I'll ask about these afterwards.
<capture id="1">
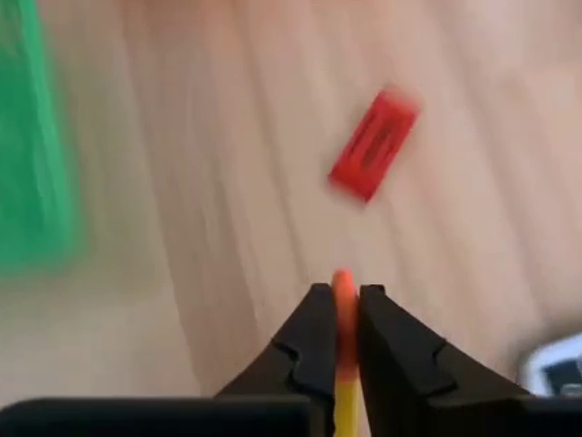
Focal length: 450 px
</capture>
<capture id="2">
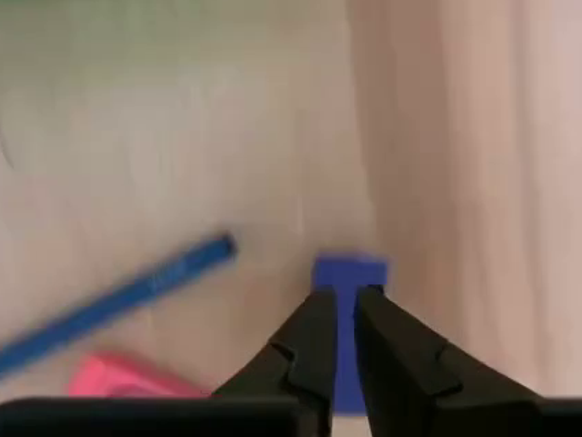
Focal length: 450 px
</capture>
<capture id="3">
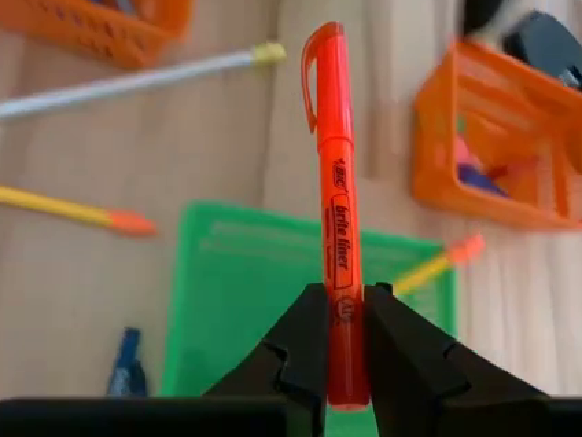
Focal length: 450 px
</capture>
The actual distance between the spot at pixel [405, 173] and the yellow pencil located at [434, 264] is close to 101 millimetres.
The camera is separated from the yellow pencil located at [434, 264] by 238 millimetres.
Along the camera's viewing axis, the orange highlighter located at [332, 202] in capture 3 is 110 millimetres out.
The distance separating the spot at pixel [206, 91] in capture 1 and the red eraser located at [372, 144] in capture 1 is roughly 80 millimetres.
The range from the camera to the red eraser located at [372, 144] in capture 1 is 203 millimetres.
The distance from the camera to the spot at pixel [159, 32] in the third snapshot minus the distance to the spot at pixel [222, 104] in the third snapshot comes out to -65 millimetres.
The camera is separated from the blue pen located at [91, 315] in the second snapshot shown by 132 millimetres.
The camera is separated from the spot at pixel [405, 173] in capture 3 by 320 millimetres.
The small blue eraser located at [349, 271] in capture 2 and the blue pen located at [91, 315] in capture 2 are 77 millimetres apart.
